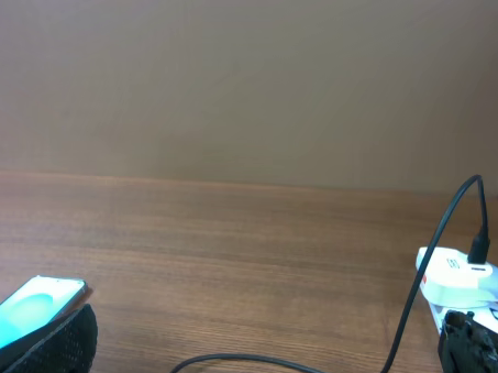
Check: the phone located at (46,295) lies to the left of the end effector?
yes
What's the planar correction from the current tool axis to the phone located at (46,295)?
It's 23.3 cm to the left and 17.5 cm down.
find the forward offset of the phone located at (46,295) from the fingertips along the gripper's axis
21.9 cm from the fingertips.
